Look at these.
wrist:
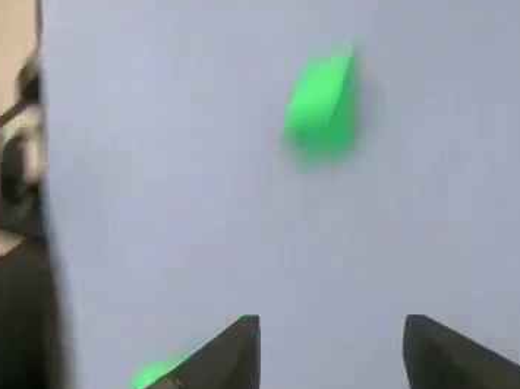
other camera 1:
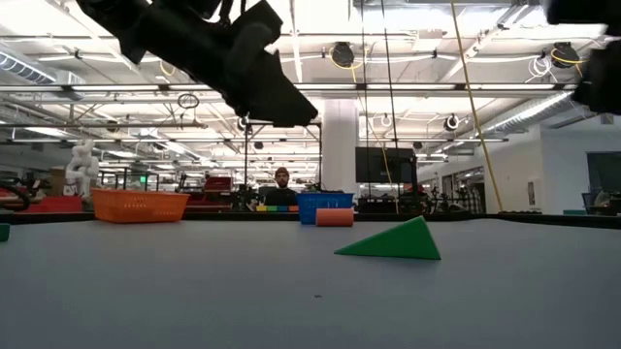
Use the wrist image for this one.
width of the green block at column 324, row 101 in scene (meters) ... 0.04
